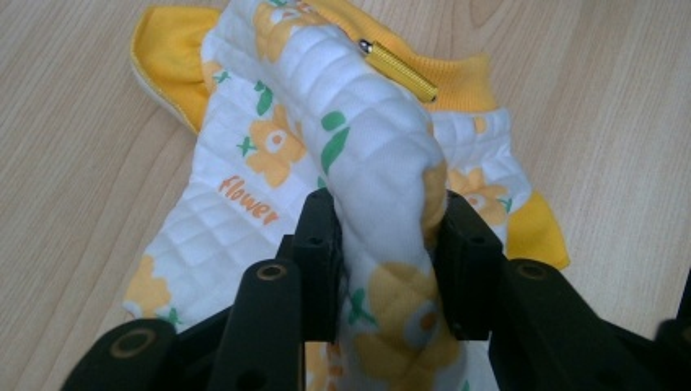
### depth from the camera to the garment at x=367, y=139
~83 millimeters.

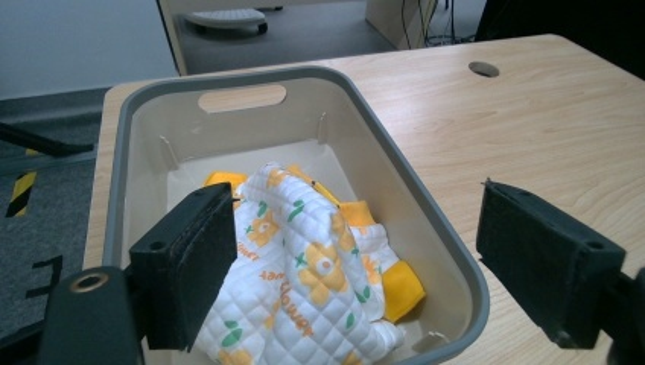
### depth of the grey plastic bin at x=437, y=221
~207 millimeters.

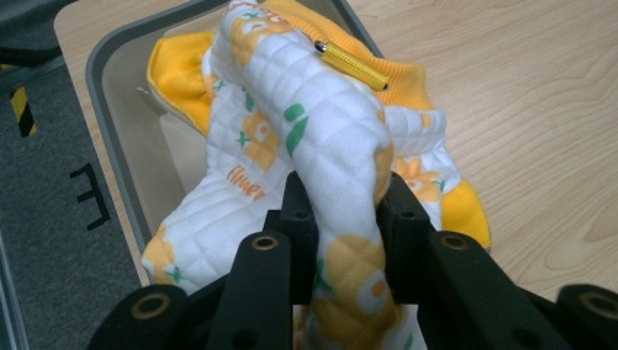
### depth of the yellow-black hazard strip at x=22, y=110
~1022 millimeters.

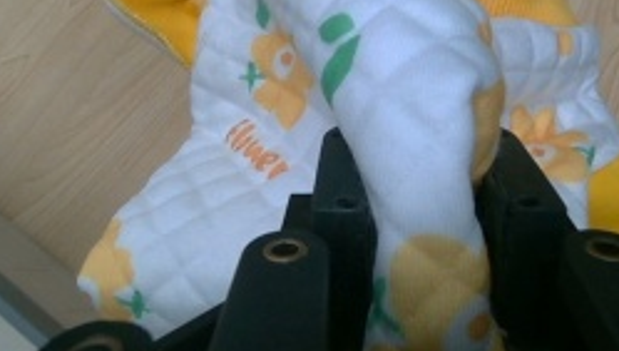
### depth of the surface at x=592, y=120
~133 millimeters.

